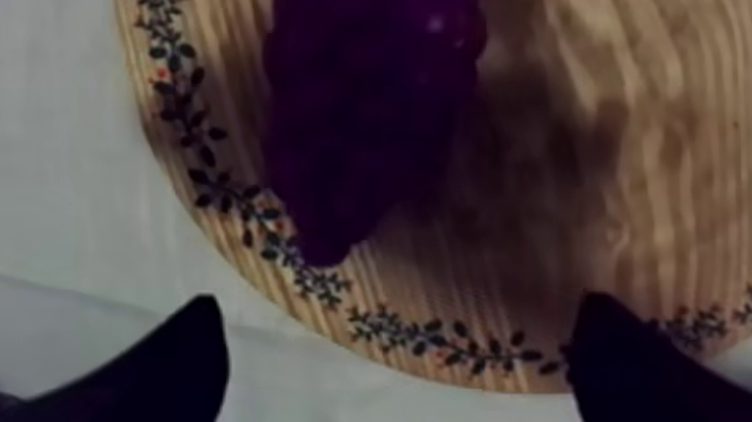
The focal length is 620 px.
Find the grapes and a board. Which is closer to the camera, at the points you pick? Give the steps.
Grapes: pixel (373, 89), depth ~ 16.5 cm
Board: pixel (664, 120), depth ~ 20.2 cm
Depths: 16.5 < 20.2
Closer: grapes
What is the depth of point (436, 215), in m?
0.226
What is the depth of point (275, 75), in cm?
17.5
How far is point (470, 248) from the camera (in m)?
0.229
